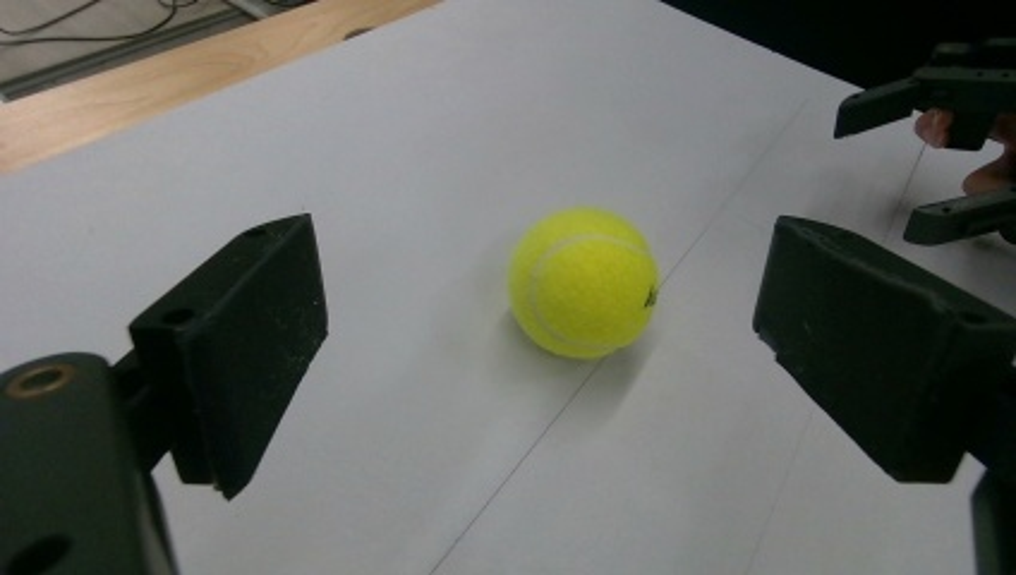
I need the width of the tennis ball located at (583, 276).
about 0.061 metres

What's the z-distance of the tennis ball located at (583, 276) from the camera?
about 0.203 metres

